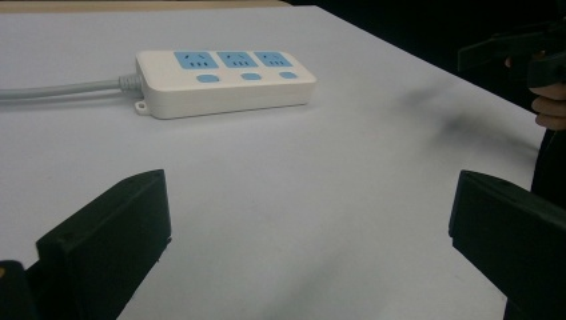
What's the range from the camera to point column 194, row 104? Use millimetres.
about 246 millimetres
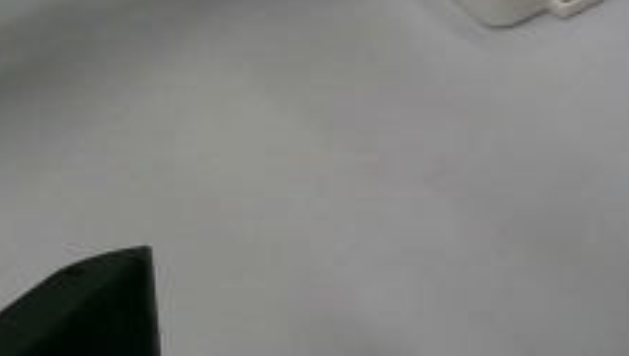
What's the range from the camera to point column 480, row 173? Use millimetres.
about 197 millimetres
